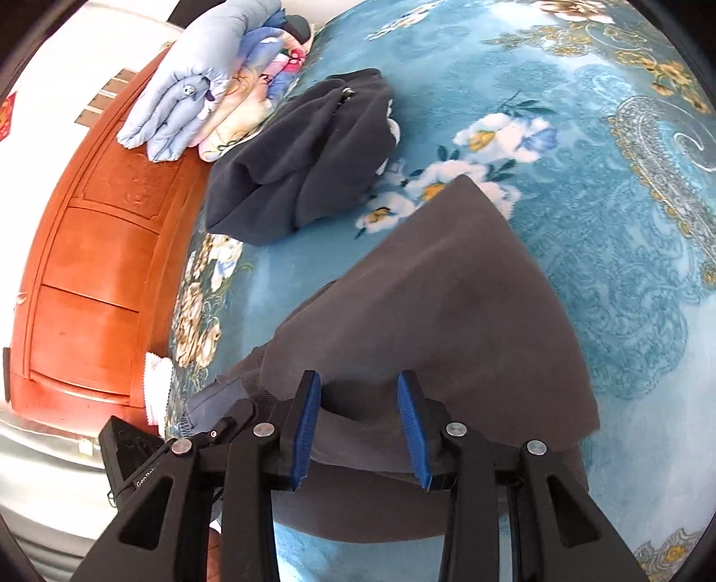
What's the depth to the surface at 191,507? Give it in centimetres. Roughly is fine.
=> 5
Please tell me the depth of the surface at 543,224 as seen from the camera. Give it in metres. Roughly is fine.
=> 0.15
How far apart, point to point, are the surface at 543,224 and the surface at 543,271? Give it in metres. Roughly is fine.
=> 0.04
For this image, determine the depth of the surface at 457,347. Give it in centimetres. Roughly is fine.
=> 14
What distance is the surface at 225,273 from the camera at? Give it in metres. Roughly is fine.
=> 0.50
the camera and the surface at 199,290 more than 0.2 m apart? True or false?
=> true
